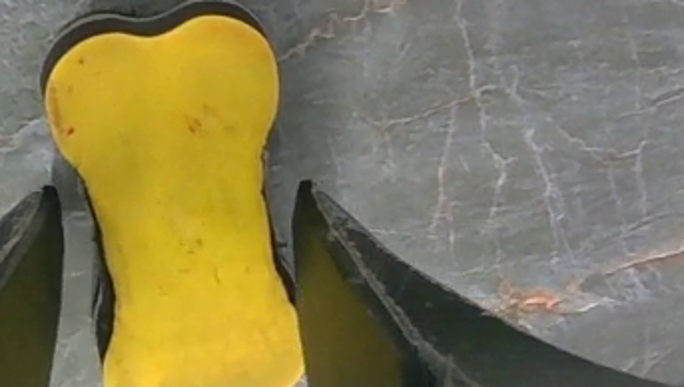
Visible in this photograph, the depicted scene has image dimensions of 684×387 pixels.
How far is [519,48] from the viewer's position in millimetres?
165

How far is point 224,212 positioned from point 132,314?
2.3cm

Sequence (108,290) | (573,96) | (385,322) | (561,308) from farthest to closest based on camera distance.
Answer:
(561,308), (573,96), (108,290), (385,322)

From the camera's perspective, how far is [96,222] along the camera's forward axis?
0.137 meters

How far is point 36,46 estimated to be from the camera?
13.9cm

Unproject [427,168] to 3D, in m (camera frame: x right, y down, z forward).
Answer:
(0.016, -0.005, 0.170)

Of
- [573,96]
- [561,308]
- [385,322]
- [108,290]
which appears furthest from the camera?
[561,308]

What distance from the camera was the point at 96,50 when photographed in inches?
4.96

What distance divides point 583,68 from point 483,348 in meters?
0.097

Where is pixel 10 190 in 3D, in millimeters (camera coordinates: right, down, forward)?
(-59, 0, 148)

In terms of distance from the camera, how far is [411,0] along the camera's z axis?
0.508 ft

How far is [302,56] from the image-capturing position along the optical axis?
0.502ft

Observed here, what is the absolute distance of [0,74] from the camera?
139 millimetres

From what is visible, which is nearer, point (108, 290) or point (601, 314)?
point (108, 290)

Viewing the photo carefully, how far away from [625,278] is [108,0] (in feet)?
0.397

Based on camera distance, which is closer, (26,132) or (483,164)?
(26,132)

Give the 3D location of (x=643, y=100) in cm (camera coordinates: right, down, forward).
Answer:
(5.7, -1.8, 17.7)

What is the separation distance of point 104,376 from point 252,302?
0.097 feet

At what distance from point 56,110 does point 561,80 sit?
0.310 ft

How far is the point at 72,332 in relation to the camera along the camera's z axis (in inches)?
6.43

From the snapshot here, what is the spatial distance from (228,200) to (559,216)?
2.96 inches

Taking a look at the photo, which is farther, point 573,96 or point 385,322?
point 573,96

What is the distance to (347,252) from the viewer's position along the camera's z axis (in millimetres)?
114
